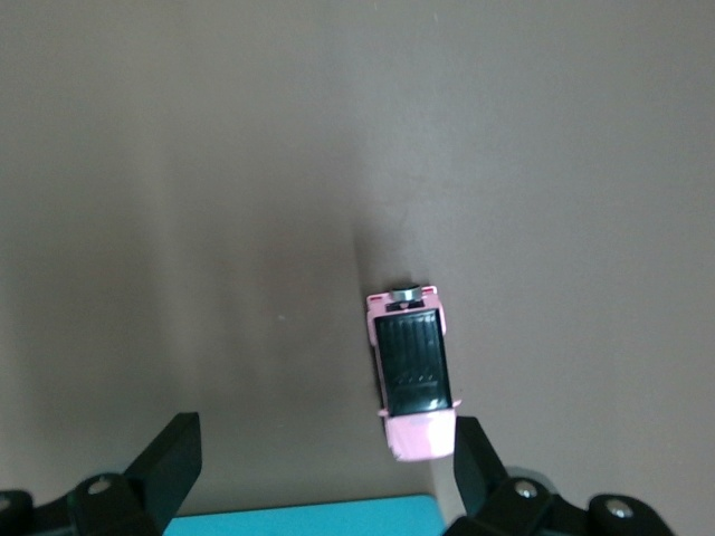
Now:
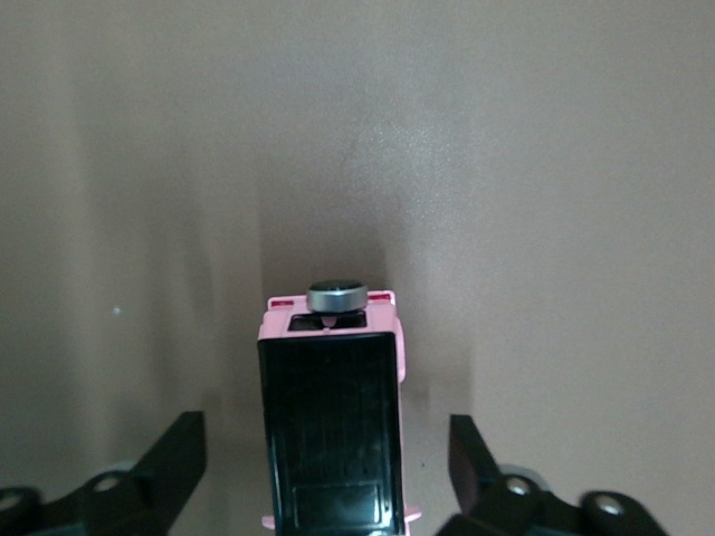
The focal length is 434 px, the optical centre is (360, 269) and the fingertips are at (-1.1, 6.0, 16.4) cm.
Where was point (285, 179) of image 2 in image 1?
[368, 234]
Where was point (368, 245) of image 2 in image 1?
[418, 267]
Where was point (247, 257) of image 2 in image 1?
[351, 276]
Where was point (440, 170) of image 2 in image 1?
[457, 220]
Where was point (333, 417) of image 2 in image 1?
[413, 351]
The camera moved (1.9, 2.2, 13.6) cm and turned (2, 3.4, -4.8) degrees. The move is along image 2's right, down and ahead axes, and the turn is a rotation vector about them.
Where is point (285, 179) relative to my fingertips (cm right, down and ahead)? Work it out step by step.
Match in image 1: (368, 234)
Lens distortion: small
With the camera's turn undone = (368, 234) rotated by (-2, -3.4, 4.8) degrees = (345, 249)
Parallax in y = 249 - 179 = 70 px
Pixels from centre = 249 - 269 = -20 px
Depth = (focal length * move down - pixels from centre * move ahead) / parallax = (434 * 2.2 - (-20) * 13.6) / 70 = (954.8 - (-272)) / 70 = 1226.8 / 70 = 17.5 cm
Right of the camera = (x - centre x) * depth / focal length = (285 - 360) * 17.5 / 434 = -3.0 cm
Down from the camera = (y - centre y) * depth / focal length = (179 - 269) * 17.5 / 434 = -3.6 cm
From the fingertips = (right, down, depth) - fingertips = (-3.0, -3.6, 17.5) - (-1.1, 6.0, 16.4) = (-1.9, -9.6, 1.1) cm
Would the fingertips close on that exact spot? no
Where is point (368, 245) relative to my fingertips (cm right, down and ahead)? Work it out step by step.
Match in image 1: (418, 267)
Lens distortion: small
With the camera's turn undone = (418, 267) rotated by (-2, -3.4, 4.8) degrees = (391, 286)
Parallax in y = 286 - 245 = 41 px
Pixels from centre = 286 - 269 = 17 px
Depth = (focal length * move down - pixels from centre * move ahead) / parallax = (434 * 2.2 - 17 * 13.6) / 41 = (954.8 - 231.2) / 41 = 723.6 / 41 = 17.6 cm
Right of the camera = (x - centre x) * depth / focal length = (368 - 360) * 17.6 / 434 = 0.3 cm
Down from the camera = (y - centre y) * depth / focal length = (245 - 269) * 17.6 / 434 = -1.0 cm
From the fingertips = (right, down, depth) - fingertips = (0.3, -1.0, 17.6) - (-1.1, 6.0, 16.4) = (1.4, -7.0, 1.2) cm
Would the fingertips close on that exact spot? no
